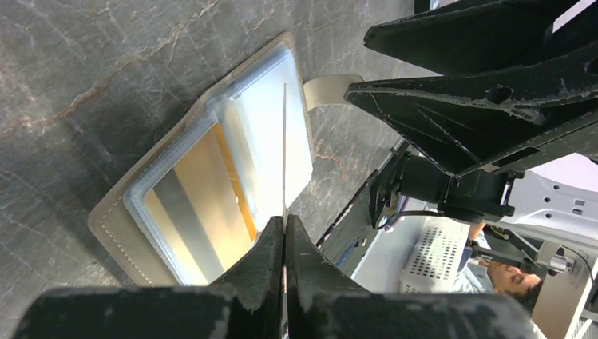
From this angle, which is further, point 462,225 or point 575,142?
point 462,225

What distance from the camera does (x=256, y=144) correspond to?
0.643ft

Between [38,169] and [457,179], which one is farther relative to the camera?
[457,179]

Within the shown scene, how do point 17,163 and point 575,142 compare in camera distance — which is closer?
point 17,163

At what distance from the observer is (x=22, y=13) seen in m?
0.10

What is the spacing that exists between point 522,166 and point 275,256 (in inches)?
6.15

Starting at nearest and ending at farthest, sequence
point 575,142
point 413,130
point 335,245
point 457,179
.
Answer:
point 575,142, point 413,130, point 335,245, point 457,179

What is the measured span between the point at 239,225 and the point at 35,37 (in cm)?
12.7

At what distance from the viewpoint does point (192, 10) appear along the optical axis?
15.2 cm

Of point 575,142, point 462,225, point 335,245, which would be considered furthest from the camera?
point 462,225

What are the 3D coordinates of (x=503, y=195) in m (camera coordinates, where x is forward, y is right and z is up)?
(0.421, 0.247, -0.032)

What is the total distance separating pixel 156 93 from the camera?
146 mm

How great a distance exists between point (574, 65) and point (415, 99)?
66 millimetres

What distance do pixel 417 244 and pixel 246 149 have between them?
30.03 inches

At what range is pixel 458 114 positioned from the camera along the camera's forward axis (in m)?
0.18

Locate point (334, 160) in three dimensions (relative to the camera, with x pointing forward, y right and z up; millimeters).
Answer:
(325, 33, 8)

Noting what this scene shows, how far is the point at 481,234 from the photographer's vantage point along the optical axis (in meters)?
1.52

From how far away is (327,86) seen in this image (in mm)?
247

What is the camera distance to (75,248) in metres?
0.13

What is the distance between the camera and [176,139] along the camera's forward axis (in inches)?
5.75

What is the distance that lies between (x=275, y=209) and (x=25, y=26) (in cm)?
16.5

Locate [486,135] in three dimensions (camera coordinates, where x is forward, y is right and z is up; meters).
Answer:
(0.181, 0.097, 0.017)

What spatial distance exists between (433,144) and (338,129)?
0.12 m
